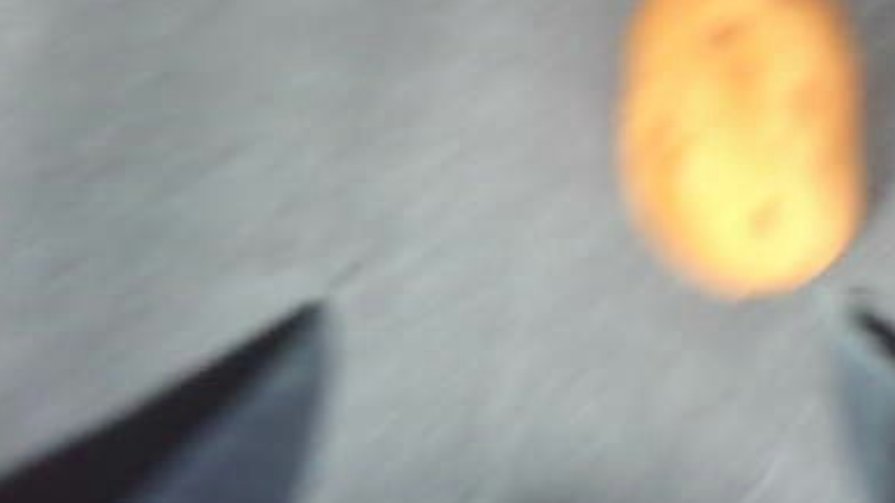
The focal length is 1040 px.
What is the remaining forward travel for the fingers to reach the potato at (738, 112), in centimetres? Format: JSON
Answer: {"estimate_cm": 13}
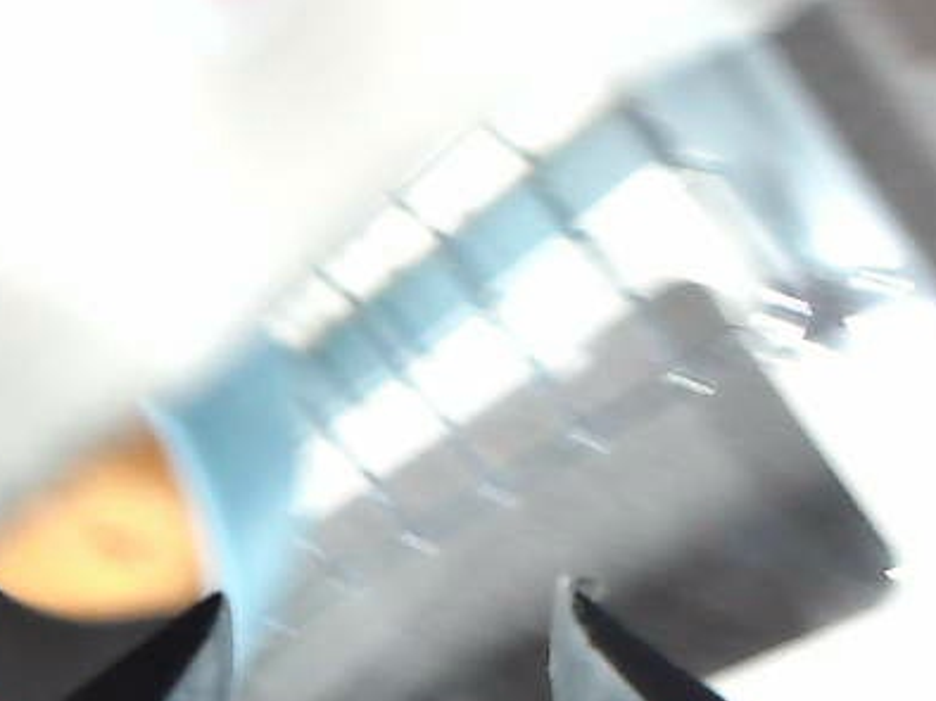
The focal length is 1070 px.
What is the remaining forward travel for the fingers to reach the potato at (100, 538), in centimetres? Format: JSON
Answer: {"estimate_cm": 6}
